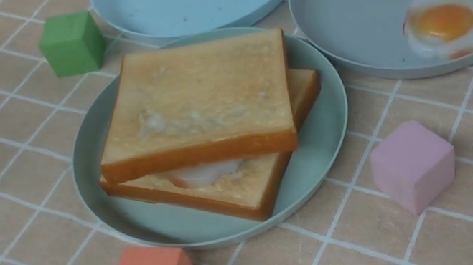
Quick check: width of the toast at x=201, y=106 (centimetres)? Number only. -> 11.3
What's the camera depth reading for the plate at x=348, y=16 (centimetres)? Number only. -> 50.5
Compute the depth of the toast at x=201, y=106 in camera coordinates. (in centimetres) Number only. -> 41.0
